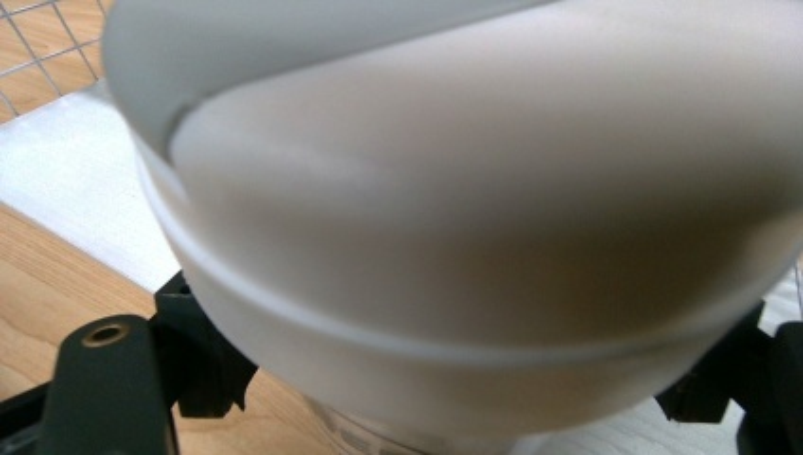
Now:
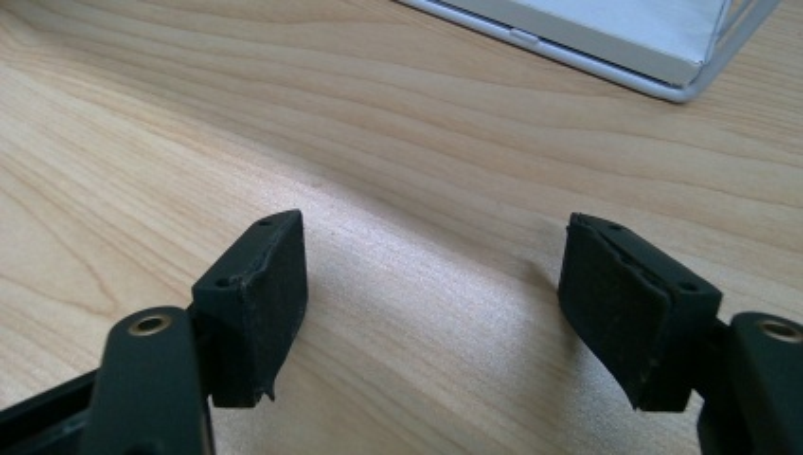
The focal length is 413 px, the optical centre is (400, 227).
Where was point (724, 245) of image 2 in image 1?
out of view
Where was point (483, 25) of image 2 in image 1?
out of view
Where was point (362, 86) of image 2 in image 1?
out of view
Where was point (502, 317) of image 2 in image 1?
out of view
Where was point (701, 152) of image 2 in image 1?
out of view
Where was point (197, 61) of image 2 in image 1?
out of view
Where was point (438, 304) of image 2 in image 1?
out of view
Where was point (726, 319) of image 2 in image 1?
on the gripper
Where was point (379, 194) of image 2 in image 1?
out of view
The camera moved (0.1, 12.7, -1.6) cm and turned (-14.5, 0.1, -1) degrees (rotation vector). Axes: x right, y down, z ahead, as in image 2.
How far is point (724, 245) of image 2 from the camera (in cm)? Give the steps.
Same point in image 1: out of view, so can't triangulate
Depth by eye ≈ 11.3 cm
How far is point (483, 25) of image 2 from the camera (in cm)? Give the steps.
Same point in image 1: out of view, so can't triangulate
Depth by eye ≈ 15.0 cm
